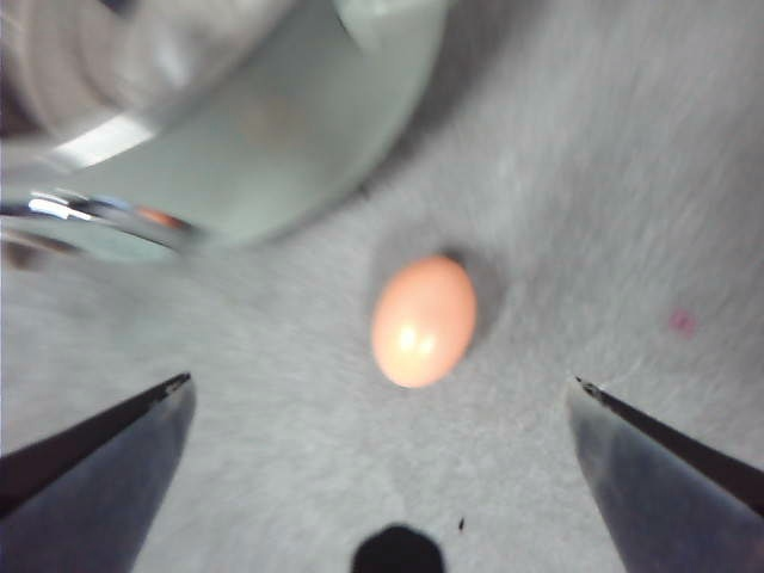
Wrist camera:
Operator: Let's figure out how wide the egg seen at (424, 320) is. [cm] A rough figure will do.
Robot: about 5 centimetres
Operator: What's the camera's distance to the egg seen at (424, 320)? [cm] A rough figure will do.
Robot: about 23 centimetres
